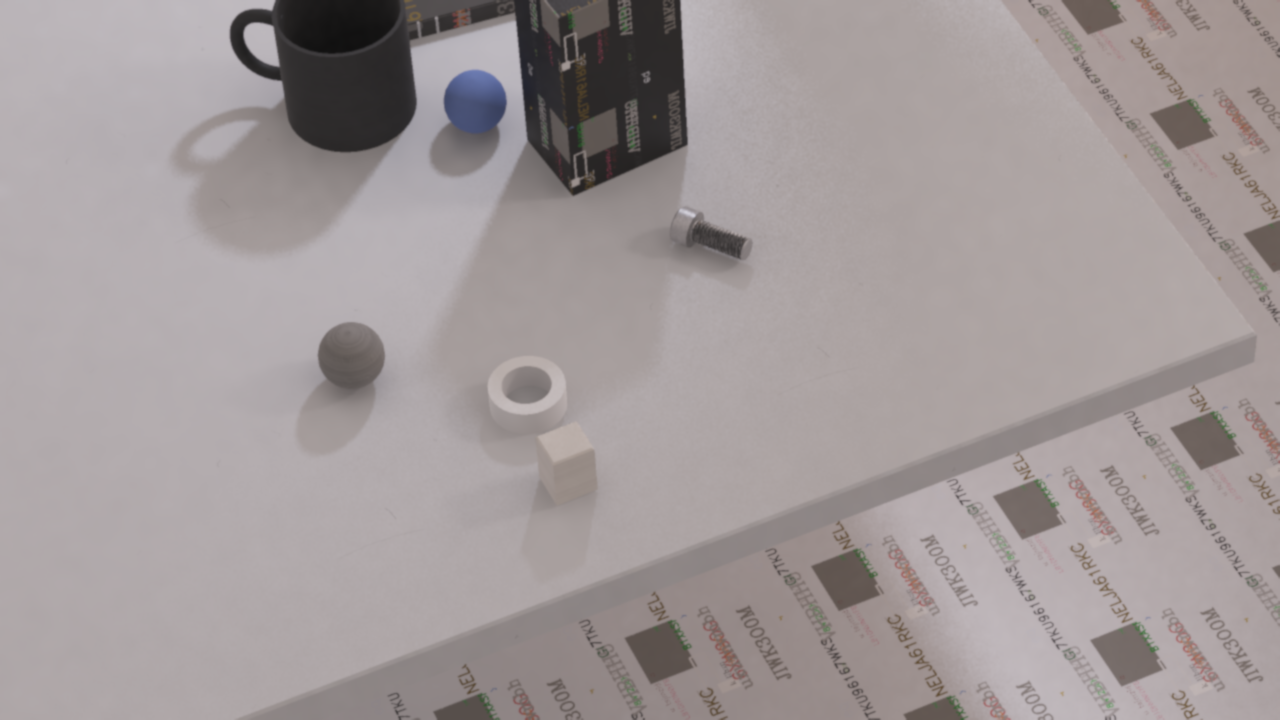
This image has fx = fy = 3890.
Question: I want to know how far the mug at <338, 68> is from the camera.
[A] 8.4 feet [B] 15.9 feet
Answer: [A]

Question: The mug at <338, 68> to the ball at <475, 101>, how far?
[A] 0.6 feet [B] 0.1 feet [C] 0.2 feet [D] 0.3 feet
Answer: [D]

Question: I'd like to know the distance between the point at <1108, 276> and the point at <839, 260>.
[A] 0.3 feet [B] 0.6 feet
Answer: [B]

